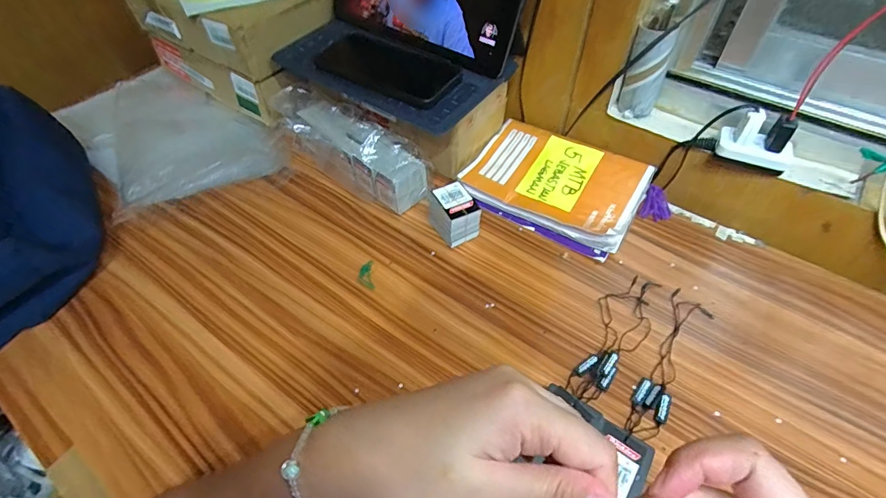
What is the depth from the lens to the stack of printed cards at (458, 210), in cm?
51.2
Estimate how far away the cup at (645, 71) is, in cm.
51.0
